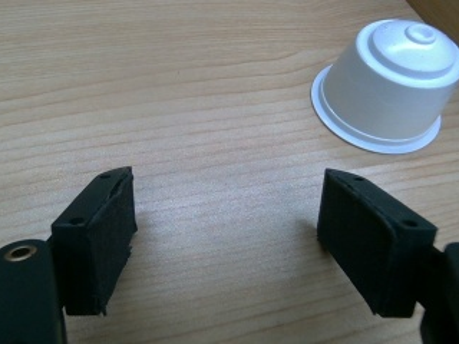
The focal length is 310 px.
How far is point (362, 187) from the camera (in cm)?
8.0
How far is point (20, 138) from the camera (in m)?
0.127
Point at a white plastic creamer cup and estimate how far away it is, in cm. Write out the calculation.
Position in the image: (382, 92)
Endpoints: (336, 62), (443, 107)
Size in the image = √((443 - 336)² + (107 - 62)²) = 116 px
Actual size ≈ 4.2 cm
Distance = focal length × actual size / size in the image = 310 × 4.2 / 116 = 11.2 cm
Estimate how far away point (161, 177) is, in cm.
11.9
